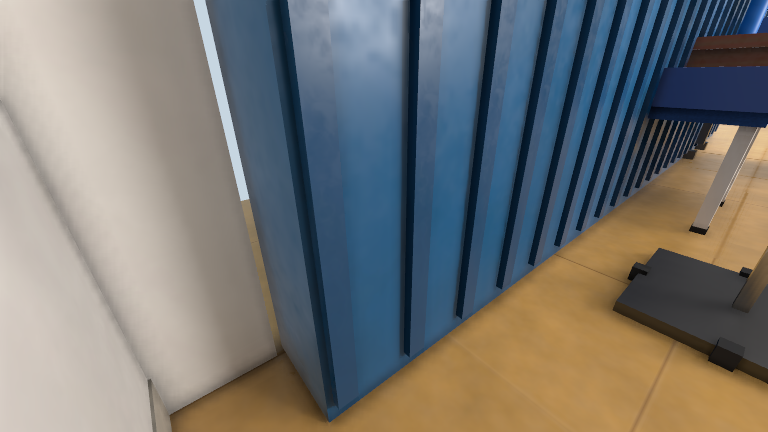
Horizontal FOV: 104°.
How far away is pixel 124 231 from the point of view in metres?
0.47

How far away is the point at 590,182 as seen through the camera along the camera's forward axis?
3.638 feet

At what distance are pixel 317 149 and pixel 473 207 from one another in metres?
0.39

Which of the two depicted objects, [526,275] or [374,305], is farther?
[526,275]

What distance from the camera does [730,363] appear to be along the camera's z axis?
683 mm

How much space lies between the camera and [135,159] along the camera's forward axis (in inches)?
17.79

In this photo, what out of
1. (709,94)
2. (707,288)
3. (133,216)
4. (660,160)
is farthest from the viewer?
(660,160)

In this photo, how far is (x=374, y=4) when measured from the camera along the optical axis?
0.38 metres

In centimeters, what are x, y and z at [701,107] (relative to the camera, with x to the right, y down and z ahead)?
(116.7, -39.9, 111.7)

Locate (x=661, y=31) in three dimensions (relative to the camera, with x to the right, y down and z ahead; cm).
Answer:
(91.9, -61.1, 100.7)

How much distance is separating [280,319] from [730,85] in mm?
1627

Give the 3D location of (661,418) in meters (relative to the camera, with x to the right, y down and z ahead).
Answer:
(0.546, 0.398, 0.598)

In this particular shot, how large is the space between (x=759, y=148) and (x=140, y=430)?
4.12 m

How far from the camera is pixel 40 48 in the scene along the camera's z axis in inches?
14.28

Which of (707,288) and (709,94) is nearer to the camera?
(707,288)

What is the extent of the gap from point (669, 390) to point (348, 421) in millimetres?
683

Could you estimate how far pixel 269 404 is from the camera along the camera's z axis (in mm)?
635

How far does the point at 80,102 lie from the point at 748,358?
4.349ft

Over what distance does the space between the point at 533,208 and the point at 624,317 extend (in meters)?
0.38

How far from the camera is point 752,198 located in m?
1.57

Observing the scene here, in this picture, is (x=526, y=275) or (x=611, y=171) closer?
(x=526, y=275)

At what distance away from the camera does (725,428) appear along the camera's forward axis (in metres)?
0.58

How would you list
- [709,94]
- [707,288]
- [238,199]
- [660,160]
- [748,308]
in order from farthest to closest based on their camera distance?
[660,160] → [709,94] → [707,288] → [748,308] → [238,199]
